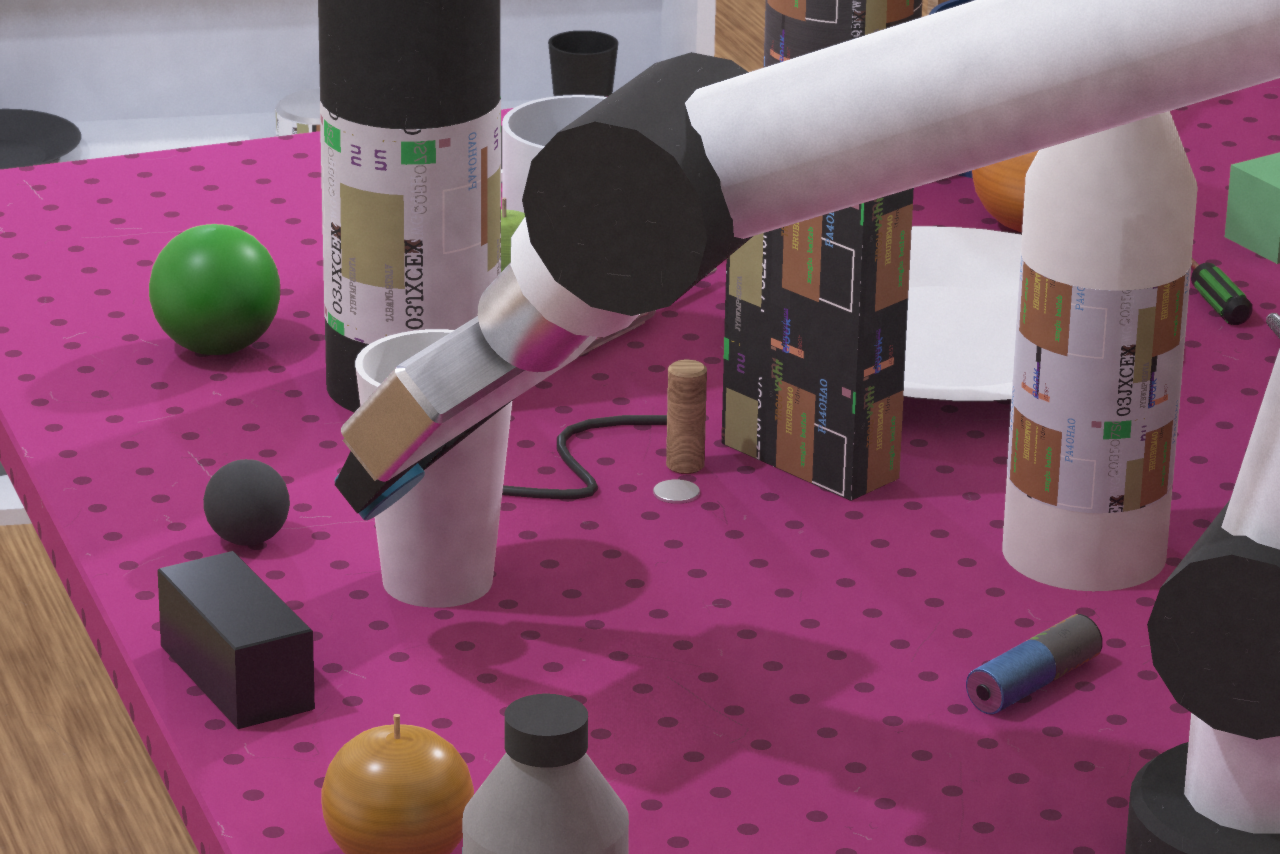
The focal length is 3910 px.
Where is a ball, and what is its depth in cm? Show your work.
Location: (246, 502)
Opposite edges: (216, 472), (276, 532)
Apparent size = √((276 - 216)² + (532 - 472)²) = 85 px
Physical size ≈ 3.9 cm
Distance = focal length × physical size / apparent size = 3910 × 3.9 / 85 = 179.4 cm
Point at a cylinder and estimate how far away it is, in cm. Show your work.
Location: (686, 416)
Opposite edges: (685, 473), (687, 360)
Apparent size = √((687 - 685)² + (473 - 360)²) = 113 px
Physical size ≈ 5.6 cm
Distance = focal length × physical size / apparent size = 3910 × 5.6 / 113 = 193.8 cm
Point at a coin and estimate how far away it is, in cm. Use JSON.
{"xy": [676, 491], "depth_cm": 186.4}
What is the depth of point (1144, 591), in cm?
178.4
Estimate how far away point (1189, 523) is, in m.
1.846
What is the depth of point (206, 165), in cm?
223.0
